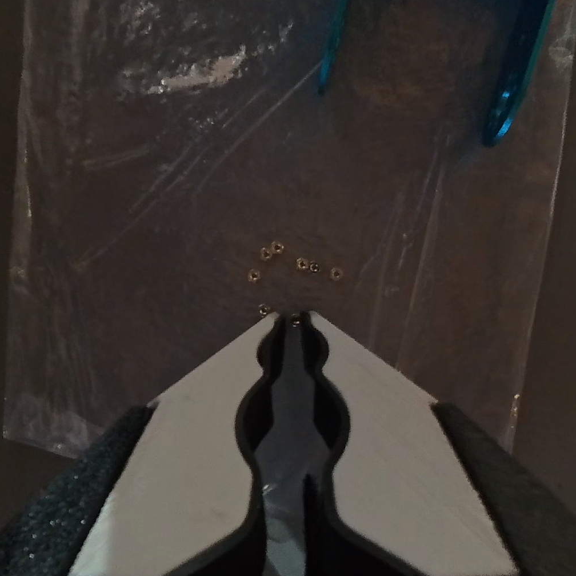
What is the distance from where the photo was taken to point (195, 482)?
0.074m

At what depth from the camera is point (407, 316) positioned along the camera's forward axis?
15.5 centimetres

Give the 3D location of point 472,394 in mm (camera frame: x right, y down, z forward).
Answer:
(63, 38, 152)

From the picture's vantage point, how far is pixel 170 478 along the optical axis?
0.075m

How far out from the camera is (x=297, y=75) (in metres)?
0.163

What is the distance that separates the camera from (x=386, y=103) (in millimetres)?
162

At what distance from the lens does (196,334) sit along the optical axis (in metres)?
0.156

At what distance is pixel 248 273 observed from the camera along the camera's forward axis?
157 mm

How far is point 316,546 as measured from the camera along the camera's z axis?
147 millimetres

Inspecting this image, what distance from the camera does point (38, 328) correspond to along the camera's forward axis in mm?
157

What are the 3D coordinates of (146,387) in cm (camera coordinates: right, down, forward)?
(-4.8, 3.6, 15.4)
